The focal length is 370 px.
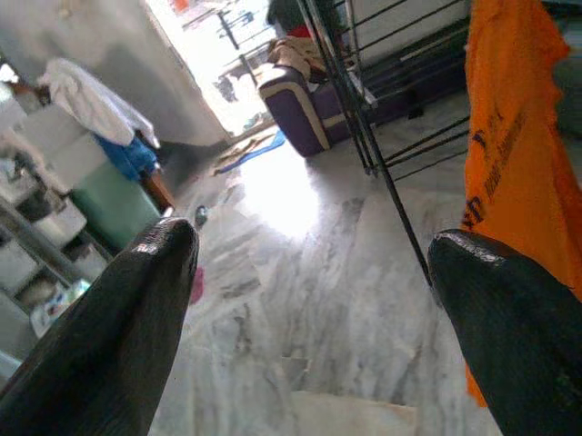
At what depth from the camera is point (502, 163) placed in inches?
12.94

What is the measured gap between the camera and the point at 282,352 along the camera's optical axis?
103.9cm

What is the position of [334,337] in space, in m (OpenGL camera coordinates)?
(0.110, -0.335, -0.999)

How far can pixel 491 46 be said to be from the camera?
316mm

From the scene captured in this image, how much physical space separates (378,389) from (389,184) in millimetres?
473

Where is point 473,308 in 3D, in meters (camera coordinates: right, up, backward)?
(0.039, -0.020, -0.080)

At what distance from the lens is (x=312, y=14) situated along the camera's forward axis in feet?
3.12

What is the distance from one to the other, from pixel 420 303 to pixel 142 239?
976 mm

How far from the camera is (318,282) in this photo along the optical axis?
118.8 centimetres

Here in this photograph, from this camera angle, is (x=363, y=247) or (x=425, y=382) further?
(x=363, y=247)

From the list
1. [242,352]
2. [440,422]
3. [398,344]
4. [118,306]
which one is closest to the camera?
[118,306]

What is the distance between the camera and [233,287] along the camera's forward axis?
54.33 inches

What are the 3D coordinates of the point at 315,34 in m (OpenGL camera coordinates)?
(0.058, 0.495, -1.002)

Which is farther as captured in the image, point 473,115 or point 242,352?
point 242,352

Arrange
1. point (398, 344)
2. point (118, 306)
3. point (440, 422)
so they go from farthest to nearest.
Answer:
point (398, 344)
point (440, 422)
point (118, 306)

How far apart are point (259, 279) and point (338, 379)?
0.53 meters

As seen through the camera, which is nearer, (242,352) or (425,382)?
(425,382)

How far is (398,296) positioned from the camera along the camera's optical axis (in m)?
1.00

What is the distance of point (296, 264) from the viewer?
4.314 feet

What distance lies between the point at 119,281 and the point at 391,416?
862 mm

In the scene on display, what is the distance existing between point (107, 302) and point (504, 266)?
73 mm

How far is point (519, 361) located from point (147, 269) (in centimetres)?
7.0

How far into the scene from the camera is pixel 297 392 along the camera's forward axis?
3.020 ft
